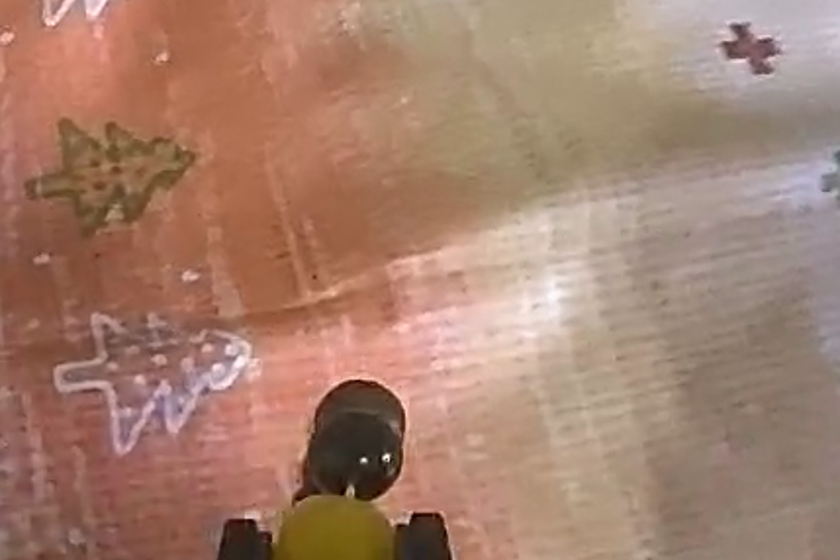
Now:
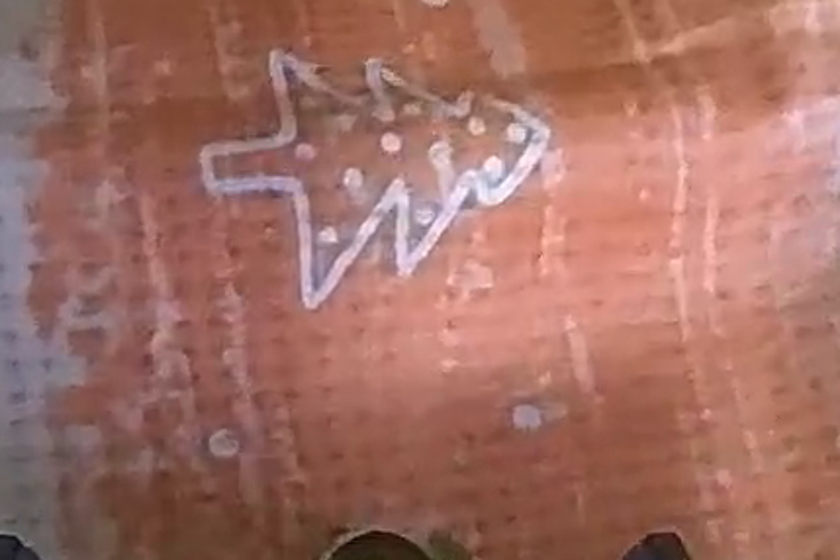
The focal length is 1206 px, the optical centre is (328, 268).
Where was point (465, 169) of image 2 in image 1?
[202, 372]
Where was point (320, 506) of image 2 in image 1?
out of view
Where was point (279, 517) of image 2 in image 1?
out of view
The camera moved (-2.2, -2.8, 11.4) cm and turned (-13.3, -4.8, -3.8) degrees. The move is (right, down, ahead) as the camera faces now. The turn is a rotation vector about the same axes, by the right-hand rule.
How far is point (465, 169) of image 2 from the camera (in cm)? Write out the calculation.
Same point in image 1: (202, 372)
Lens distortion: small
Corrected for the turn = (202, 372) rotated by (13.3, 4.8, 3.8) degrees = (306, 85)
Parallax in x = 306 - 465 = -159 px
Pixels from centre = 306 - 328 = -22 px
Depth = (focal length · move right - pixels from centre · move ahead) / parallax = (1206 · (-2.2) - (-22) · 11.4) / (-159) = (-2653.2 - (-250.8)) / (-159) = -2402.4 / (-159) = 15.1 cm
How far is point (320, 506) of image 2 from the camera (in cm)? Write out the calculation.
Same point in image 1: out of view, so can't triangulate
Estimated depth ≈ 14.7 cm
